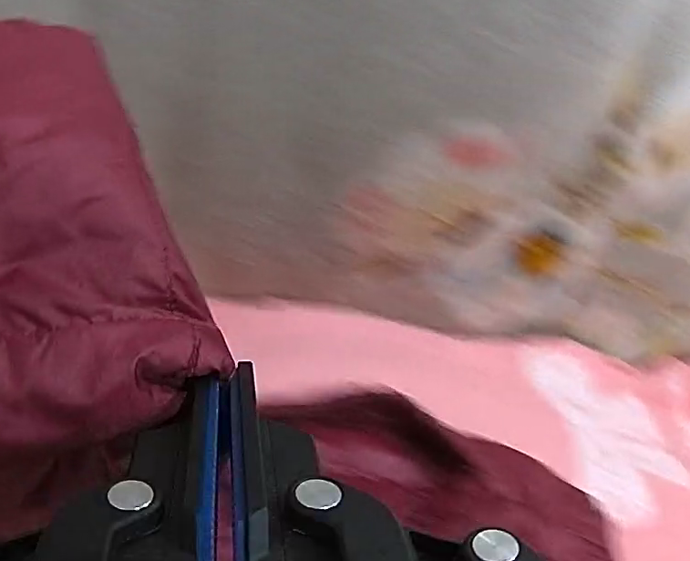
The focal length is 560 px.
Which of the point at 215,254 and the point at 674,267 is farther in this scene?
the point at 674,267

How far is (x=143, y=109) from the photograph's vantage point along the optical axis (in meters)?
0.435

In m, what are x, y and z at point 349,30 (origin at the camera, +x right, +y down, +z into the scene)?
(0.009, -0.196, 0.416)

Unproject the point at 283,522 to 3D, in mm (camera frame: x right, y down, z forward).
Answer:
(-8, 37, 82)

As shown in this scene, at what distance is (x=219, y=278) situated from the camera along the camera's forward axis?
571mm

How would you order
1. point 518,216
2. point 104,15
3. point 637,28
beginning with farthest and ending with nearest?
point 518,216, point 637,28, point 104,15

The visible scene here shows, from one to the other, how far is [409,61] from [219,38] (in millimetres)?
156

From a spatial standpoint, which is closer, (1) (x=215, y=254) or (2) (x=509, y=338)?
(1) (x=215, y=254)

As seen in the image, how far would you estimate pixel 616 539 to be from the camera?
50.7cm

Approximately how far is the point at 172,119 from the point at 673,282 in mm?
675

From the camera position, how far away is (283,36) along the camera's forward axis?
0.413 meters

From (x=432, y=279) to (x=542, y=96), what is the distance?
0.233m

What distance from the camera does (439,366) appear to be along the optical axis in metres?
0.666

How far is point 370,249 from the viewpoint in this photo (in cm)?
56.8

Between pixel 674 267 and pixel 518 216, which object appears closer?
pixel 518 216

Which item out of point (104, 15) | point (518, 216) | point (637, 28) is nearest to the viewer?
point (104, 15)

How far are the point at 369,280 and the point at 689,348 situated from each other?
22.11 inches

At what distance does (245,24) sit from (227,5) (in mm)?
21

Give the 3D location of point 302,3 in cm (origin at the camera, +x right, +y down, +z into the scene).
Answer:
(-2.6, -21.3, 39.9)

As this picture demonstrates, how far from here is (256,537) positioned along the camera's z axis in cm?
7.8

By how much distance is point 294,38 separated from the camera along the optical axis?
41.5 centimetres

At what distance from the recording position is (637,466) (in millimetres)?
618

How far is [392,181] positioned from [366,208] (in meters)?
0.037
